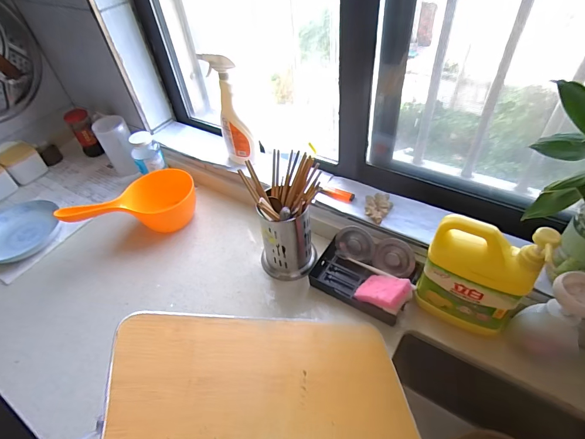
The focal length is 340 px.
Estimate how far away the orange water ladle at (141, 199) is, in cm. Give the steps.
Opposite edges: (53, 212), (194, 212)
Physical size ≈ 33.2 cm
Apparent size = 194 - 53 = 141 px
Depth = focal length * physical size / apparent size = 340 * 33.2 / 141 = 80.1 cm
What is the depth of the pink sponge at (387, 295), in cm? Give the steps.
Opposite edges: (364, 281), (408, 300)
Physical size ≈ 8.7 cm
Apparent size = sqrt((408 - 364)^2 + (300 - 281)^2) = 48 px
Depth = focal length * physical size / apparent size = 340 * 8.7 / 48 = 61.6 cm
